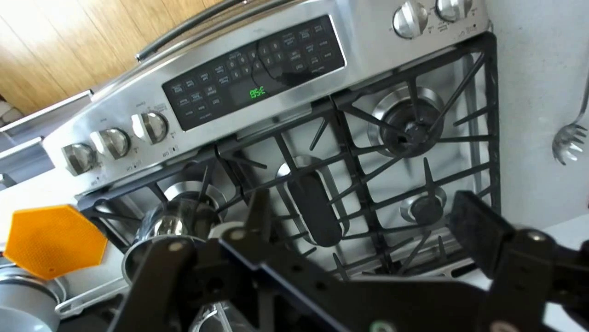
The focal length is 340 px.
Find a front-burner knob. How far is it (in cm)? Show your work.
Location: (150, 125)
Edges: (147, 112), (152, 143)
Size in the image = sqrt((152 - 147)**2 + (143 - 112)**2) = 31 px
True size ~ 5.0 cm
Depth = focal length * true size / size in the image = 340 * 5.0 / 31 = 54.8 cm
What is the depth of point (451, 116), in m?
0.65
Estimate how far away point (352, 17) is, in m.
0.53
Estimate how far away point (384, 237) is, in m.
0.80
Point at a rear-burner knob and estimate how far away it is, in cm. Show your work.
Location: (111, 142)
Edges: (108, 129), (113, 159)
Size in the image = sqrt((113 - 108)**2 + (159 - 129)**2) = 30 px
True size ~ 5.0 cm
Depth = focal length * true size / size in the image = 340 * 5.0 / 30 = 56.7 cm
